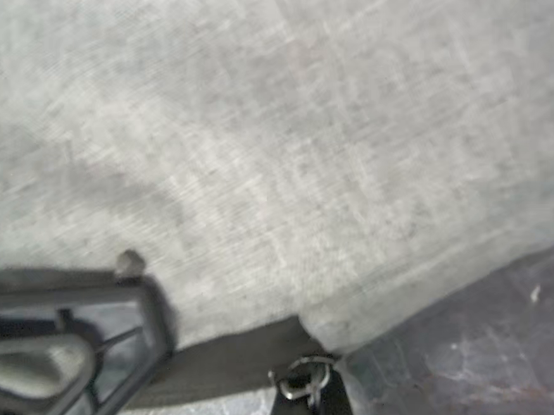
**Question:** So how far away from us is the spot at pixel [4, 138] in this picture? Reply in plain English.
**Answer:** From the viewpoint of this photo, the spot at pixel [4, 138] is 9.5 cm away.

**Question:** Hey, which is nearer the camera, the spot at pixel [187, 146] or the spot at pixel [374, 395]? Reply in plain English.
**Answer:** Between the spot at pixel [187, 146] and the spot at pixel [374, 395], the one that comes first in depth is the spot at pixel [187, 146].

**Question:** How far is the spot at pixel [187, 146] from the spot at pixel [94, 31]? Reply in plain English.
**Answer:** In the real scene, the spot at pixel [187, 146] and the spot at pixel [94, 31] are separated by 3.0 cm, point to point.

**Question:** What's the distance from my viewpoint to the spot at pixel [138, 212]? Reply in plain English.
**Answer:** Along the camera's viewing axis, the spot at pixel [138, 212] is 9.1 cm out.

**Question:** Does the gap between the lens and the spot at pixel [94, 31] exceed 20 cm?
**Answer:** no

**Question:** Please report the distance between the lens and the spot at pixel [252, 111]. Reply in plain English.
**Answer:** Looking through the camera, the spot at pixel [252, 111] is about 7.8 cm away.

**Question:** Distance from the spot at pixel [4, 138] to the spot at pixel [374, 395]? Reply in plain English.
**Answer:** The distance separating the spot at pixel [374, 395] and the spot at pixel [4, 138] is roughly 10.0 cm.

